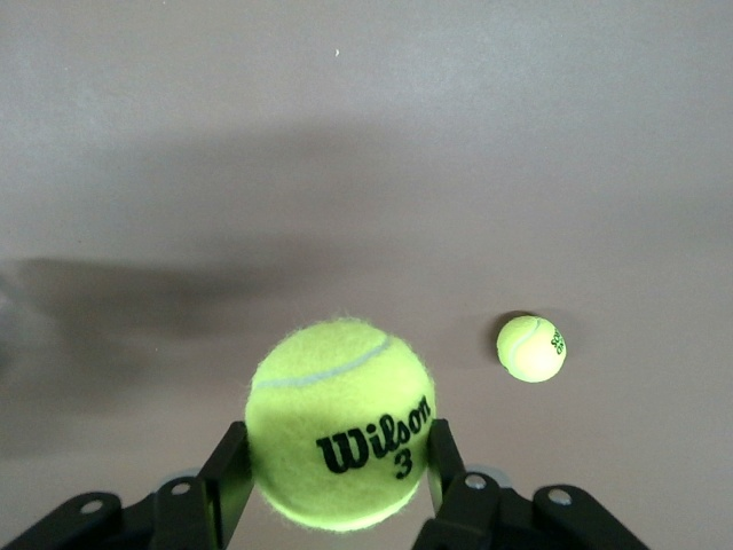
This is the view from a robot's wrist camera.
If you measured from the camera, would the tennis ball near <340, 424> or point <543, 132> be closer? The tennis ball near <340, 424>.
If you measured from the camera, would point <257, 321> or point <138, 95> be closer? Point <138, 95>.
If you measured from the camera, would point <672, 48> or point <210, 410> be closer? Point <672, 48>.
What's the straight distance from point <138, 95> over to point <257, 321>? 25.0cm.
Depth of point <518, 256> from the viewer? 45.7cm.
